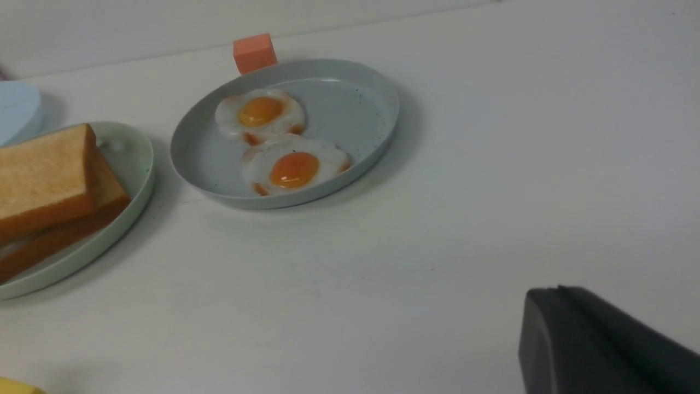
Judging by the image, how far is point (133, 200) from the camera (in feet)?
1.236

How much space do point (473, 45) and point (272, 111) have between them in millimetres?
200

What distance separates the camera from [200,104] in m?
0.433

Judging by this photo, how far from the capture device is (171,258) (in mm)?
334

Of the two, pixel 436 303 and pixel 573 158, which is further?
pixel 573 158

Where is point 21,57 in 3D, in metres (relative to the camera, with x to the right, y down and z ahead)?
(-0.401, -0.176, 0.586)

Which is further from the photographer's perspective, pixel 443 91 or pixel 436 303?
pixel 443 91

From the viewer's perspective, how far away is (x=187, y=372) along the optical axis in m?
0.270

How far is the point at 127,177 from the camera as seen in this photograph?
40.3 centimetres

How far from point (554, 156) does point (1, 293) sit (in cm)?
37.5

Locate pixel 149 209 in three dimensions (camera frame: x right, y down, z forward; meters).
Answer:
(-0.158, 0.003, 0.374)

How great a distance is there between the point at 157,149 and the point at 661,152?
0.391 m

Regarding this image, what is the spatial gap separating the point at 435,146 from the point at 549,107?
0.095m

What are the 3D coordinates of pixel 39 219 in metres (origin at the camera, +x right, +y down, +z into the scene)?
(-0.206, 0.008, 0.320)

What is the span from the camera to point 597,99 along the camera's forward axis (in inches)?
14.92

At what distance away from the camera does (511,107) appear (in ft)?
1.280

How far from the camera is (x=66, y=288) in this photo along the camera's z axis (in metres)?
0.330

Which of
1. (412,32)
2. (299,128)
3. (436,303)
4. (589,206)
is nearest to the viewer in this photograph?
(436,303)

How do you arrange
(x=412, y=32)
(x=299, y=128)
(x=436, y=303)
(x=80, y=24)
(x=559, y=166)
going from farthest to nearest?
(x=80, y=24)
(x=412, y=32)
(x=299, y=128)
(x=559, y=166)
(x=436, y=303)

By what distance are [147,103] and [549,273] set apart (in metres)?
0.412

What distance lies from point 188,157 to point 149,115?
118 millimetres

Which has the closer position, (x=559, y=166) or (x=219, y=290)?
(x=219, y=290)

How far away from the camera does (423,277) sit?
288 mm
